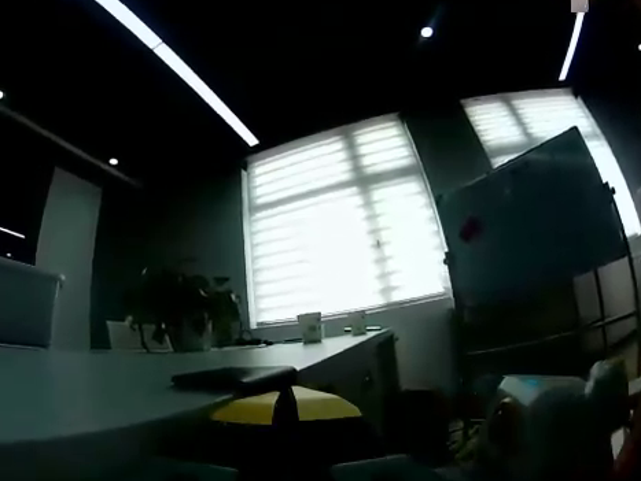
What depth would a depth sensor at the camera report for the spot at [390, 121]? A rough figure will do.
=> 2.7 m
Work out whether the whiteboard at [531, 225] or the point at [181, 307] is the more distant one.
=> the whiteboard
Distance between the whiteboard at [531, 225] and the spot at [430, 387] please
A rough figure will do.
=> 1.4 m
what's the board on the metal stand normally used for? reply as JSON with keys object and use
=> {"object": "board on a stand", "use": "writing or drawing notes and pinning things up for people to see"}
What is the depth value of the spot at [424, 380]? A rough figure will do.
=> 1.8 m
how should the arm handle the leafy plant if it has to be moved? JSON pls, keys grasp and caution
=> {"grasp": "hold it by its container, not the leaves or stems", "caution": "keep it upright and move slowly so it doesn't tip or spill soil"}
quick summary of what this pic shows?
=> A dim, tilted view of an office-like room with a long desk, a leafy plant, bright windows with striped blinds, and strip lights on a dark ceiling.
